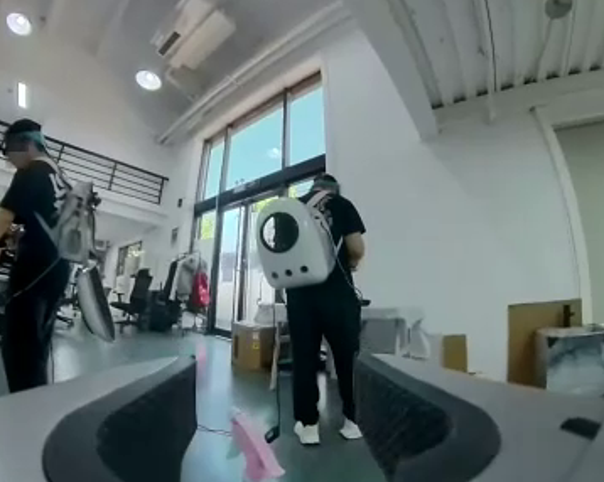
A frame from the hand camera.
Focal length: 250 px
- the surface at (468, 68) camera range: 1.764 m
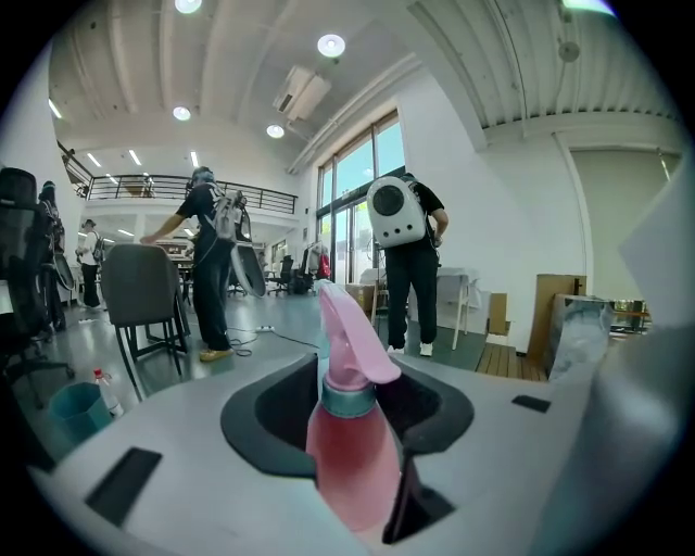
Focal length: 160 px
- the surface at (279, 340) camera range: 1.499 m
